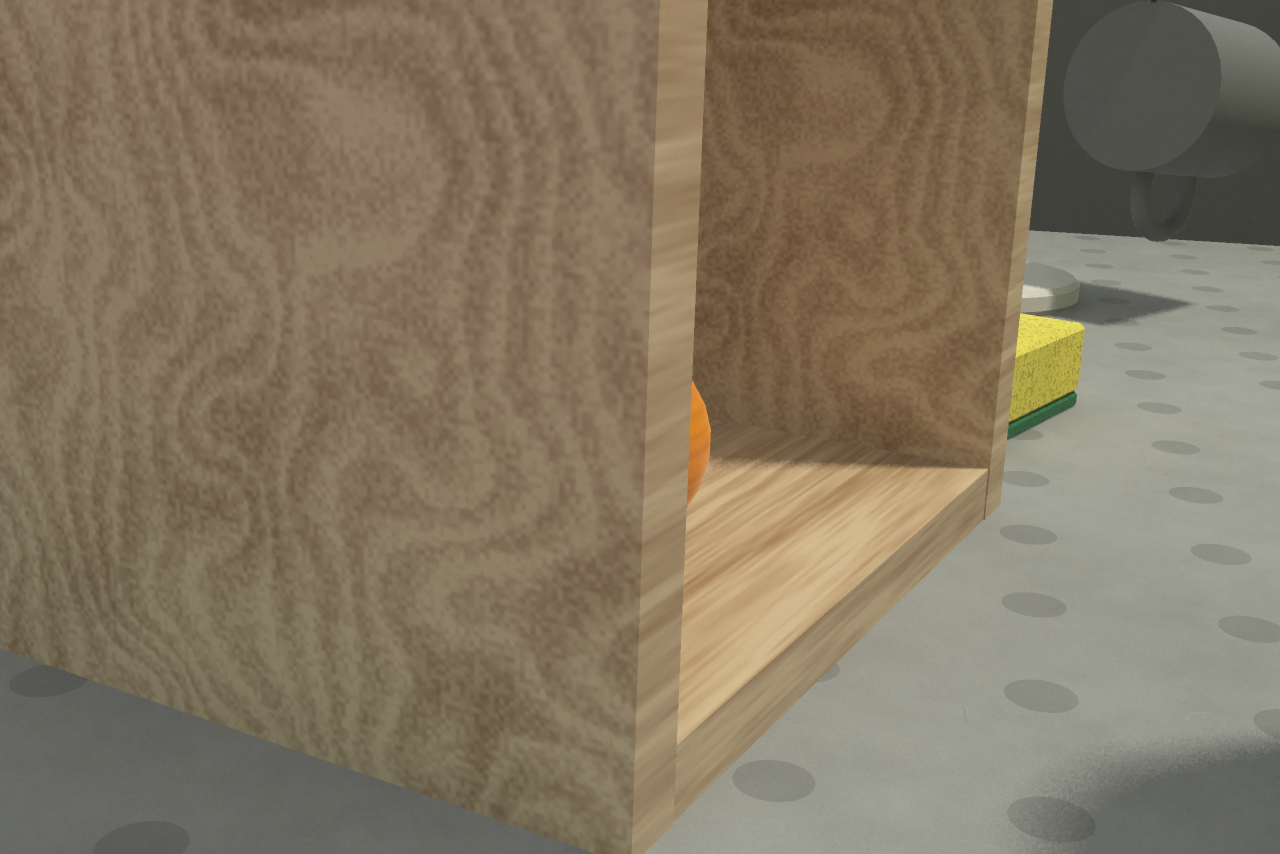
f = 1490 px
Q: Work out how far point 341,732 is from the camera's viewpoint. Measure in mm. Roughly is fine. Just the number.
A: 327
Q: Point 912,609 — depth (mm)? Roughly is fine. Just the number.
A: 423
Q: Depth to point 302,746, please. Measure in mm. Roughly is fine. Just the number.
A: 334
Q: What is the true 3D distance from point 302,746 to point 593,666 (mm)? Roughly is fine. Just the number.
A: 85
